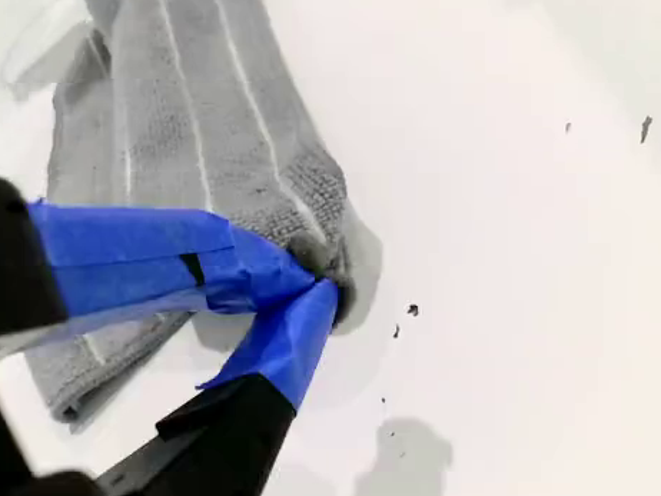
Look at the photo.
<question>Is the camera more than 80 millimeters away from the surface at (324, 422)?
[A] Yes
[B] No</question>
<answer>[A] Yes</answer>
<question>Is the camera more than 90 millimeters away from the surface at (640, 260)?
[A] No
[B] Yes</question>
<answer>[B] Yes</answer>
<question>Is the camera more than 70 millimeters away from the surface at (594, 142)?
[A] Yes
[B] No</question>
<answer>[A] Yes</answer>
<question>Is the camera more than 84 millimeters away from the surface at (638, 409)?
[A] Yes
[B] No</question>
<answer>[A] Yes</answer>
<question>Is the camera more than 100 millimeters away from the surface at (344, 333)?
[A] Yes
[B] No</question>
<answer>[A] Yes</answer>
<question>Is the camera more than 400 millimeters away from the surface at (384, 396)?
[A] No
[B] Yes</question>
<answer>[A] No</answer>
